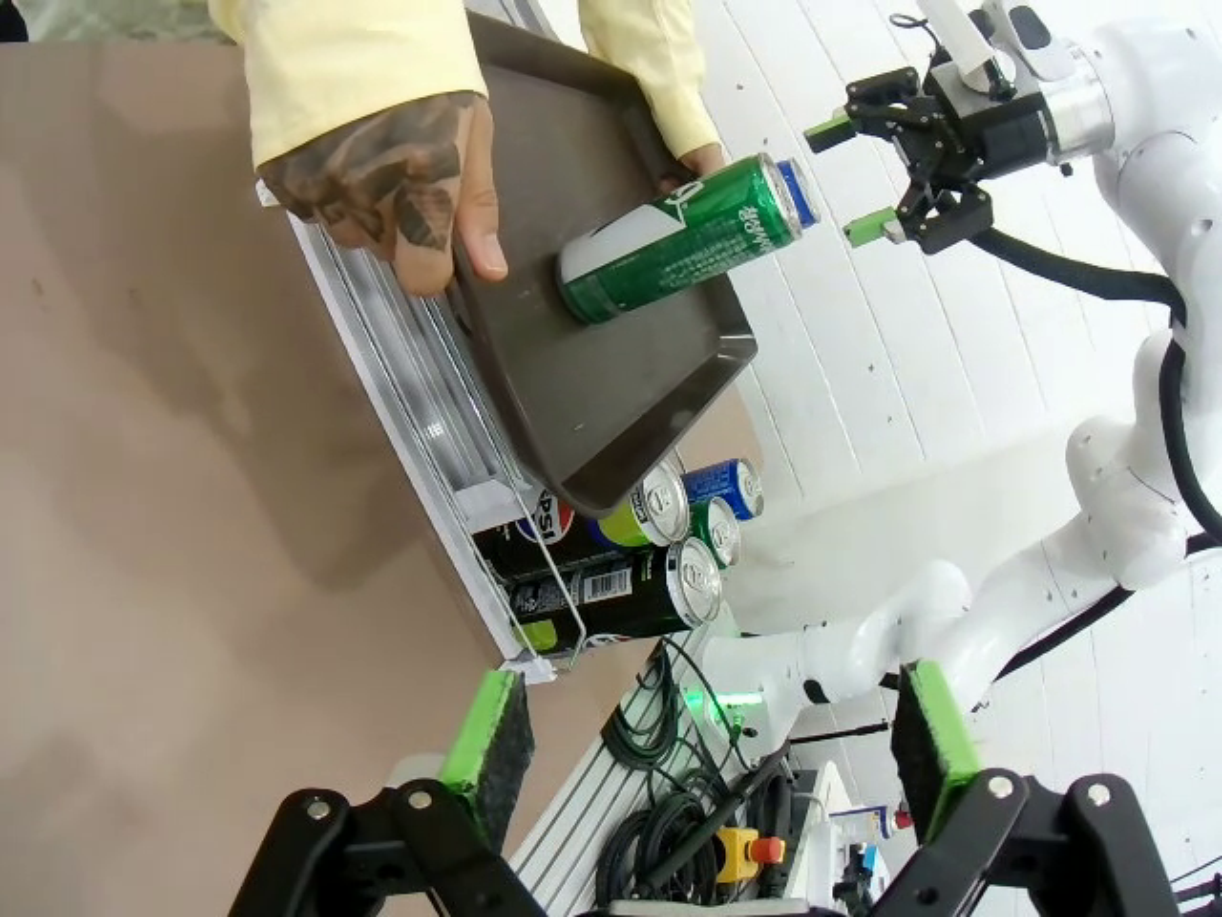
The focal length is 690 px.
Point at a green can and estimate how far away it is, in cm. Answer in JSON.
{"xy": [715, 524], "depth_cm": 46.8}
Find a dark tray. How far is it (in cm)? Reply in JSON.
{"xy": [596, 402], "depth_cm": 40.2}
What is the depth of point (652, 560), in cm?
39.9
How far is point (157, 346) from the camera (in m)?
0.302
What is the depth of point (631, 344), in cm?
45.5
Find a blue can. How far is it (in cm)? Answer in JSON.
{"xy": [732, 478], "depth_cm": 52.9}
